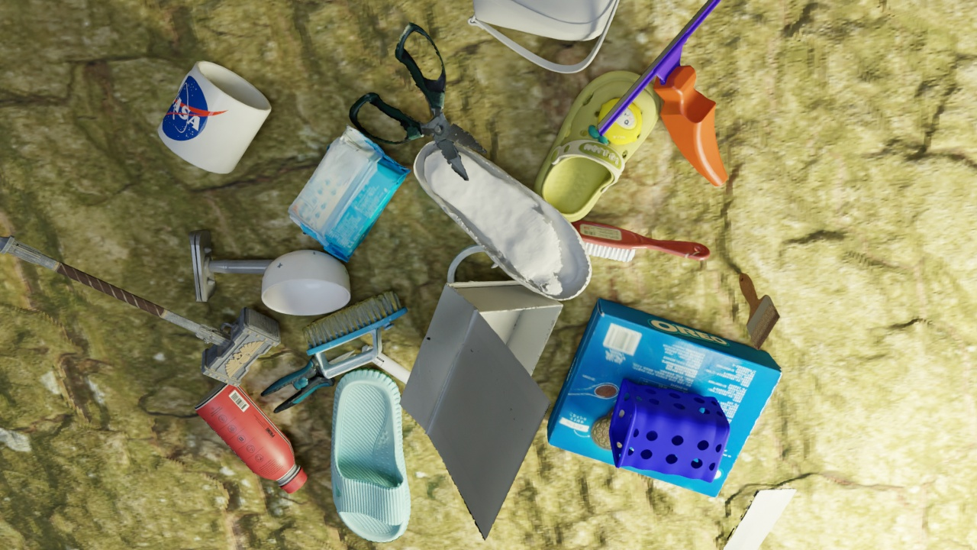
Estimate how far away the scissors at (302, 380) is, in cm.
94.0
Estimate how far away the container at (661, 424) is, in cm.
82.4
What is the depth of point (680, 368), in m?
0.862
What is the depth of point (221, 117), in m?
0.759
